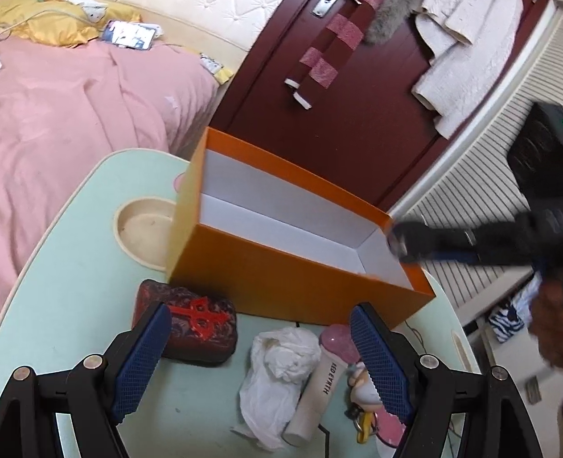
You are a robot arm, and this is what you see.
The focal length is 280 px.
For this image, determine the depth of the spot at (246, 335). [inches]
7.0in

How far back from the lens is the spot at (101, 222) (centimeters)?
17.2cm

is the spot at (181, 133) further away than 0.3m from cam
yes

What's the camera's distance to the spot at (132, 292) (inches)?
5.9in

